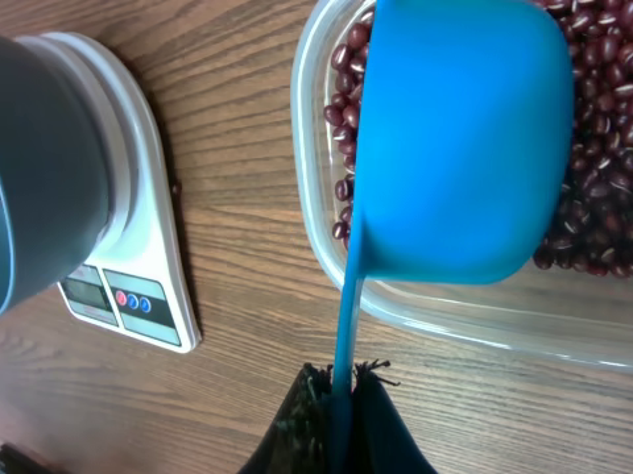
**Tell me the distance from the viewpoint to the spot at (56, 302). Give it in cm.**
~43.8 centimetres

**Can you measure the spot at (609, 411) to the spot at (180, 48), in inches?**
~11.7 inches

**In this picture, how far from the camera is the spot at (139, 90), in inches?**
~10.7 inches

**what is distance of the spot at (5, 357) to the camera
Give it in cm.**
~55.3 centimetres

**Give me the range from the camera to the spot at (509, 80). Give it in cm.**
~9.5 centimetres

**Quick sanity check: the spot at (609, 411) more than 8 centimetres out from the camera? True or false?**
true

